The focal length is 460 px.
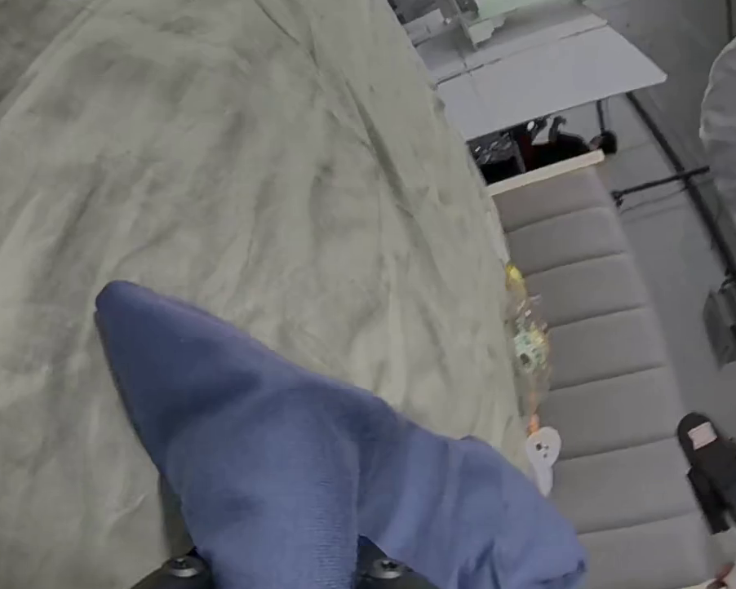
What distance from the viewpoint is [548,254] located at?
3.937 feet

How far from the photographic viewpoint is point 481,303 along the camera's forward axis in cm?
62.2

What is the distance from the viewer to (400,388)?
242mm

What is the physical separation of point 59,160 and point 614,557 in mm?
1070

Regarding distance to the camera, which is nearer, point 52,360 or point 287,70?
point 52,360

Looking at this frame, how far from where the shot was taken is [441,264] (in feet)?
1.41

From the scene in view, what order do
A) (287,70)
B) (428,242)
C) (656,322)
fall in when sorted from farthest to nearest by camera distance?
1. (656,322)
2. (428,242)
3. (287,70)

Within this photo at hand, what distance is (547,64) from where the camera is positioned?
2.99 metres

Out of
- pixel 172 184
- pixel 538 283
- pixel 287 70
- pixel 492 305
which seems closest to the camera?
pixel 172 184

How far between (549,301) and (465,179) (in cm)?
43.8

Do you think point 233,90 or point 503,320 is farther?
point 503,320

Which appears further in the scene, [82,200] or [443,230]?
[443,230]

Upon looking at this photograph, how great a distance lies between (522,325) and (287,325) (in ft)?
2.51

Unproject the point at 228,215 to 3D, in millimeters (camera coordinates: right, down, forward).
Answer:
(-43, -25, 139)

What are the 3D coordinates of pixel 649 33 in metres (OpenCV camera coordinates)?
(4.856, -4.376, 6.220)

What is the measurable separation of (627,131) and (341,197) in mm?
10028

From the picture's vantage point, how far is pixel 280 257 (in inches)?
6.36

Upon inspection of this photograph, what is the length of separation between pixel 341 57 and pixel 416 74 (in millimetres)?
476

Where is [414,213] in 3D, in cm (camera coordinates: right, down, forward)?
(3.9, -6.6, 37.6)

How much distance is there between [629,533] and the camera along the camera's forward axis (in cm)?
79.4

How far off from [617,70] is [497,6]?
133.7 centimetres

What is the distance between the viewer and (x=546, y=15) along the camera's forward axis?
134.84 inches

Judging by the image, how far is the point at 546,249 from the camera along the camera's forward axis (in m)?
1.21
